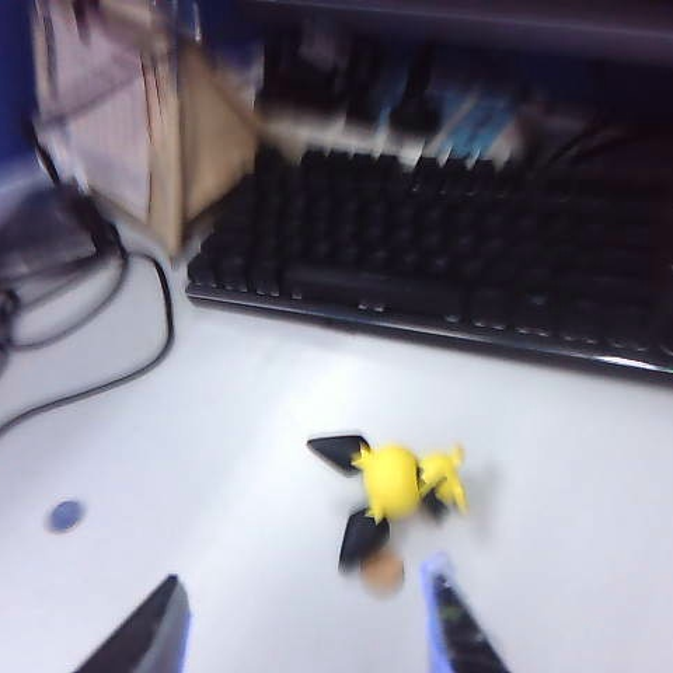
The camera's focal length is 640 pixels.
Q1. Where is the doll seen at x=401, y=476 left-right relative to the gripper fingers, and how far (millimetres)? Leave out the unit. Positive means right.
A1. 23

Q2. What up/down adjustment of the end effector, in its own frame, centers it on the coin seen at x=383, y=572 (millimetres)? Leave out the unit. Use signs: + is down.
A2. 166

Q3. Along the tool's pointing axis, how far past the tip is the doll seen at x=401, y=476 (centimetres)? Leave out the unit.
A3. 15.8

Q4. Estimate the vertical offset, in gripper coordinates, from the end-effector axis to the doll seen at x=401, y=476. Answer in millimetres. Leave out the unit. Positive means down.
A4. 131

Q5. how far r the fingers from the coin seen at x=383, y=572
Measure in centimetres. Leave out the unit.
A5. 21.3

